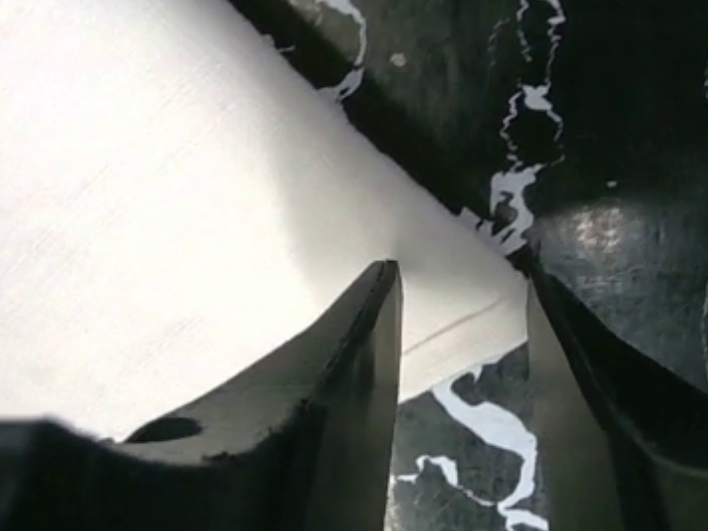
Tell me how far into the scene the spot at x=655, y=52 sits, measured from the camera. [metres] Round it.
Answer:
around 0.14 metres
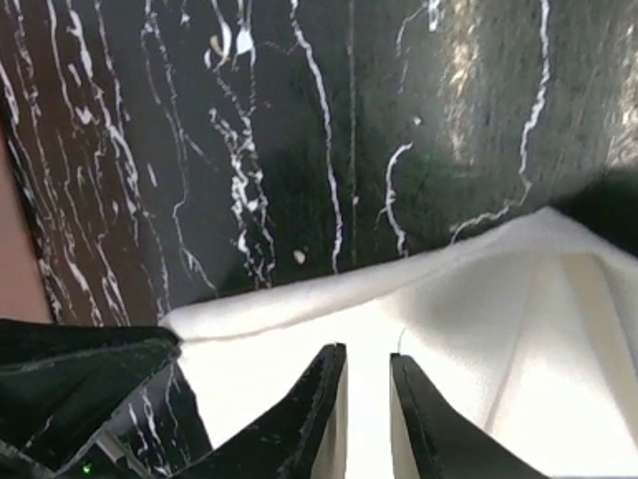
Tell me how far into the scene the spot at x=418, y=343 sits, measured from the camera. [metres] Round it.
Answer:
around 0.20 metres
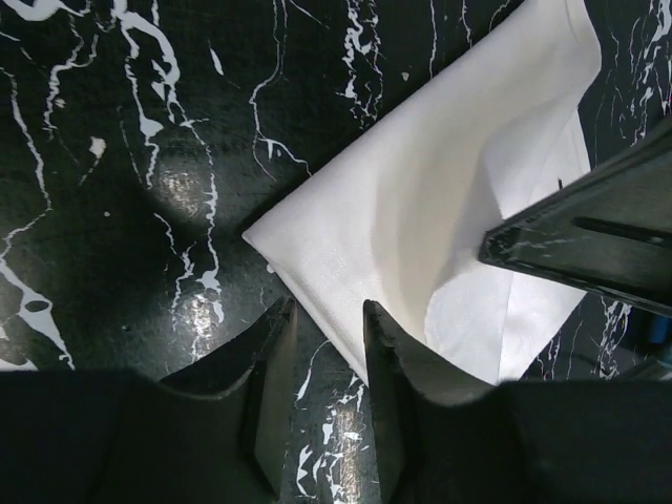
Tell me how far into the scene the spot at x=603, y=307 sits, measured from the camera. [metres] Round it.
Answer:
around 0.39 metres
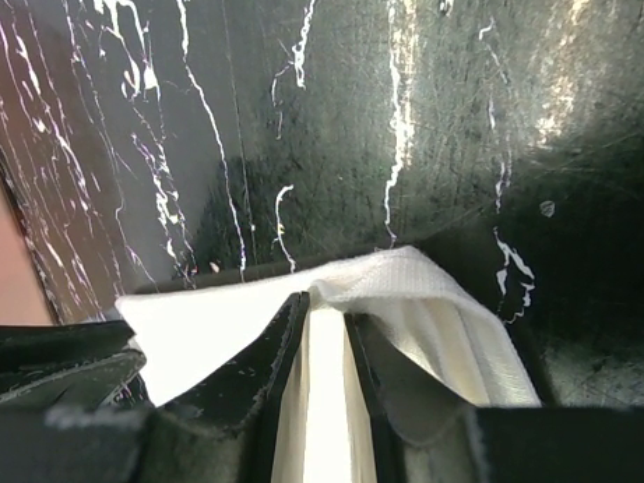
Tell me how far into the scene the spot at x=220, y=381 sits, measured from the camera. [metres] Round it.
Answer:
around 0.09 metres
